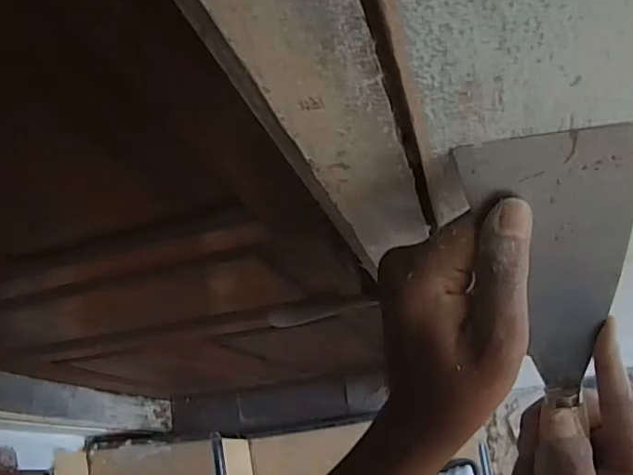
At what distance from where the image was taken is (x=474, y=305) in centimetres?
20.4

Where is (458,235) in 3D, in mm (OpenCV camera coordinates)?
(52, -1, 207)

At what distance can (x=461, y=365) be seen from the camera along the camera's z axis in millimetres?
203

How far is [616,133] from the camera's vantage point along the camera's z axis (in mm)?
183

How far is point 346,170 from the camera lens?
21.3 centimetres

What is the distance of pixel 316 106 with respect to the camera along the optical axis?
173 millimetres

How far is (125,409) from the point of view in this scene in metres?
1.323

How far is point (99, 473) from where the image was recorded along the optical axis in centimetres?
130.1

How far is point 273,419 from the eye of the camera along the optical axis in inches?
59.55

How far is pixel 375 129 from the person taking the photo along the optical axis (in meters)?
0.190

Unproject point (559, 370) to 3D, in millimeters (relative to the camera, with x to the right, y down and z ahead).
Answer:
(107, 59, 232)
